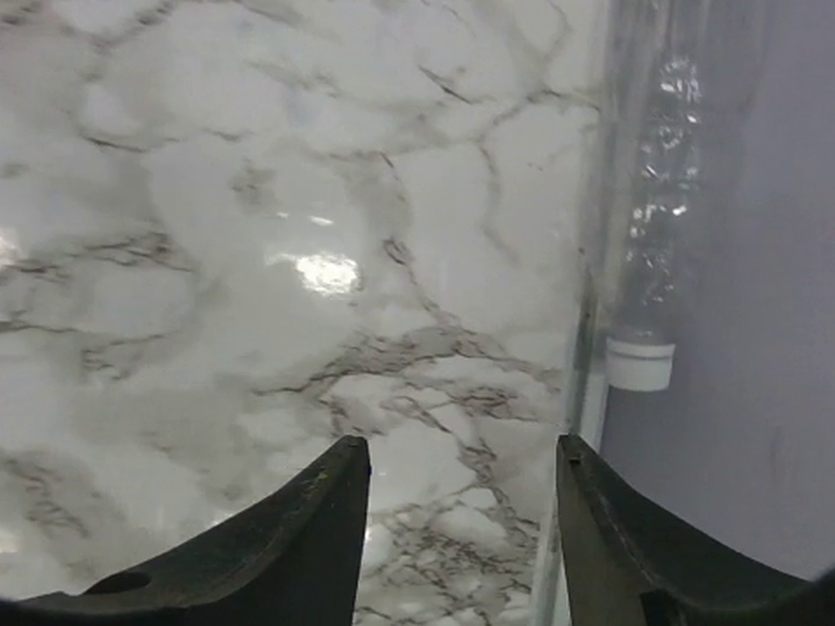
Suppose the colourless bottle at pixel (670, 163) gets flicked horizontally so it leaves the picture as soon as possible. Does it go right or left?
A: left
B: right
B
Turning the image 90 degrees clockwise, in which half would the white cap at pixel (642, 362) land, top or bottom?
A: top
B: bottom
B
